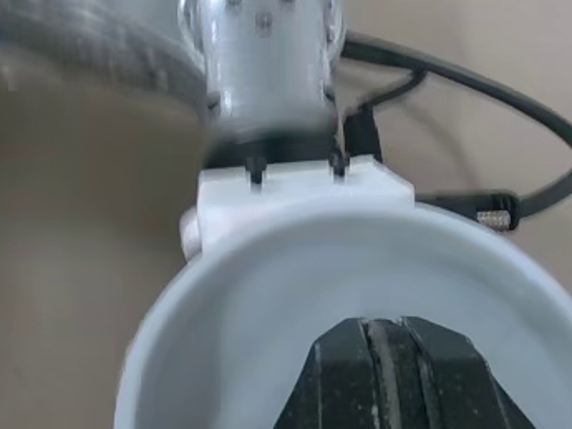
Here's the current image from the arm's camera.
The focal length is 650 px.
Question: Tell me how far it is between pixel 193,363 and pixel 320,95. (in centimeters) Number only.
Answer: 13.3

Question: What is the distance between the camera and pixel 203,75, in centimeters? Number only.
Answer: 21.9

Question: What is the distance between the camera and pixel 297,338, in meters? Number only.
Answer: 0.100

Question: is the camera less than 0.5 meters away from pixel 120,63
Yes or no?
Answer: Yes.

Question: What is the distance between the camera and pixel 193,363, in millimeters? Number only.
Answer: 92

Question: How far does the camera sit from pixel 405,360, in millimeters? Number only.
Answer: 72

